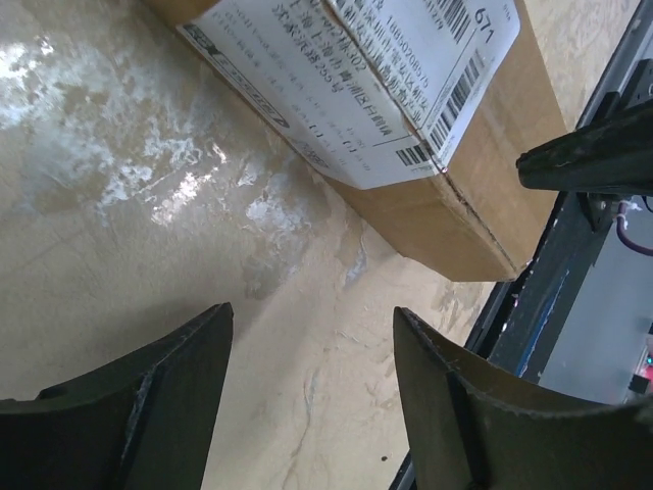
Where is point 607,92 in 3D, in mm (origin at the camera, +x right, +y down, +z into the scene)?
(282, -160, 404)

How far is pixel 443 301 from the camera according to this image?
0.273 m

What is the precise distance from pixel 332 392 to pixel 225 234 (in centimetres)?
11.1

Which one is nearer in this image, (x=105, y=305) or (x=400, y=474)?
(x=105, y=305)

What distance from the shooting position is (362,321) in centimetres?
22.3

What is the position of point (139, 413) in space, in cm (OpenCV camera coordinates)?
(-3.7, 3.2, 7.5)

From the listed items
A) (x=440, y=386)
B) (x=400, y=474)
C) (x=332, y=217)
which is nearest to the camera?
(x=440, y=386)

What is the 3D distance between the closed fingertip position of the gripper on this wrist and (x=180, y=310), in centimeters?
5.1

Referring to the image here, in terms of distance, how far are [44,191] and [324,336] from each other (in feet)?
0.446

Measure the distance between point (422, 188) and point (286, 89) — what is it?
0.182 ft

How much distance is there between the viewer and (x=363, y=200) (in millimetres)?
167

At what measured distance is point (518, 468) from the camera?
0.185 ft

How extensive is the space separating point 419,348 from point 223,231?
9.3 centimetres

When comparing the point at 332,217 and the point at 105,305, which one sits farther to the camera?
the point at 332,217

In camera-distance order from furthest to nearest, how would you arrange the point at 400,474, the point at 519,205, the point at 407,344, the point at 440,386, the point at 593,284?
the point at 593,284
the point at 400,474
the point at 519,205
the point at 407,344
the point at 440,386

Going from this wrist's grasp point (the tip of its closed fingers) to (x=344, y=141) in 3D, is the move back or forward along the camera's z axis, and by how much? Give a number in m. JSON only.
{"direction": "back", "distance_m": 0.019}

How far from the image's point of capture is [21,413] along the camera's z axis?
0.047 m

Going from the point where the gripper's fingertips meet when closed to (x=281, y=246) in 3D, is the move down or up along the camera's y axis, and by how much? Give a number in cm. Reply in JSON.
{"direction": "up", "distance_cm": 2.5}

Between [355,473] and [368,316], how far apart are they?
0.334ft

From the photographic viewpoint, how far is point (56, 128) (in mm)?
118

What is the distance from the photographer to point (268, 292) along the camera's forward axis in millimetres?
178

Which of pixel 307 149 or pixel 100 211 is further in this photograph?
pixel 307 149

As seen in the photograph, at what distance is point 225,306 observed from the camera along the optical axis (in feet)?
0.464

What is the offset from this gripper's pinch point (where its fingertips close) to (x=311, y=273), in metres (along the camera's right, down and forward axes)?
(-0.002, -0.012, 0.044)

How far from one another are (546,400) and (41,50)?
0.151 m

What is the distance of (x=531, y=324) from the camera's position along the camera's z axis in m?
0.367

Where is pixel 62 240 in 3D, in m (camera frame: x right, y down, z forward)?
(-0.085, -0.002, 0.124)
